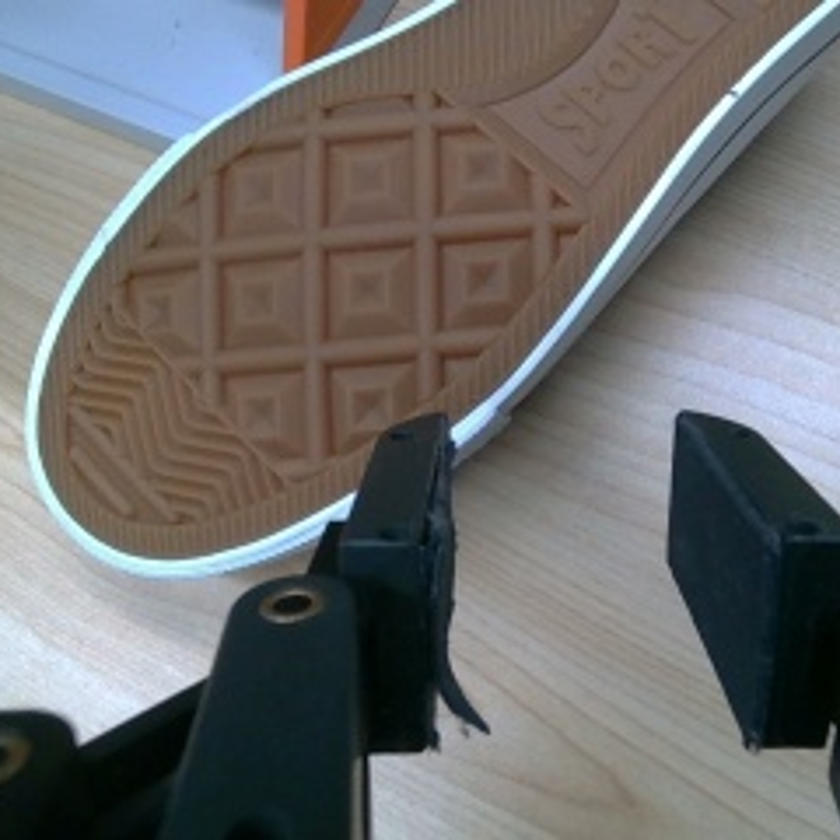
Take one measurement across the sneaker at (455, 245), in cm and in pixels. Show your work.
Physical size ≈ 8.1 cm
Endpoints: (336, 54), (538, 378)
Apparent size = √((538 - 336)² + (378 - 54)²) = 382 px
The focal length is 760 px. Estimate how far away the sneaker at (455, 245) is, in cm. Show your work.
Distance = focal length × physical size / apparent size = 760 × 8.1 / 382 = 16.1 cm
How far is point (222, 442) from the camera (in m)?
0.162
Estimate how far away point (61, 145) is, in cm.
24.3
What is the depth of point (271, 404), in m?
0.159
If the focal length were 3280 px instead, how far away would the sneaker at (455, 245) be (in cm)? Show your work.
Distance = focal length × physical size / apparent size = 3280 × 8.1 / 382 = 69.5 cm
